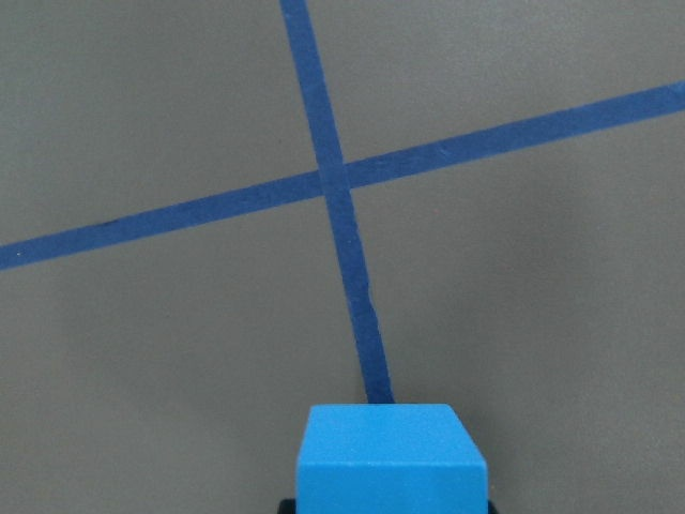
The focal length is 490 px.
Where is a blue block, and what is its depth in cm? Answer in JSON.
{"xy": [371, 459], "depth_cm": 12.1}
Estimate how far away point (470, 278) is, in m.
0.18
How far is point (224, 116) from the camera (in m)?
0.19
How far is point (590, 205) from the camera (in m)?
0.17
